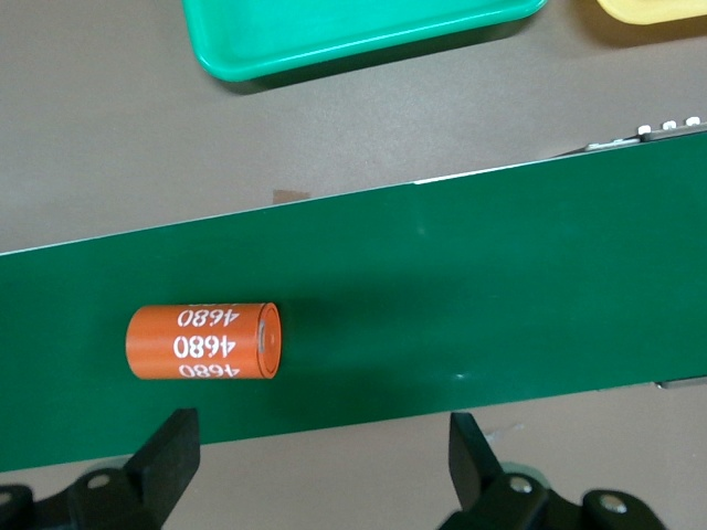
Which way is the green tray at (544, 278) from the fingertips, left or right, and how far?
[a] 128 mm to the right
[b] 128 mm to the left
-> a
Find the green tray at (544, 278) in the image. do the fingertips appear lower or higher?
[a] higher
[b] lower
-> b
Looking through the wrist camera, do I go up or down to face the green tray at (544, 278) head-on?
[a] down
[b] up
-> b
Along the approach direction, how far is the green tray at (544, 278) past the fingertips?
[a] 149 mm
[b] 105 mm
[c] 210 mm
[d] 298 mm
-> b
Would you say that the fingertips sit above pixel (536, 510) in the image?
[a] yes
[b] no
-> a
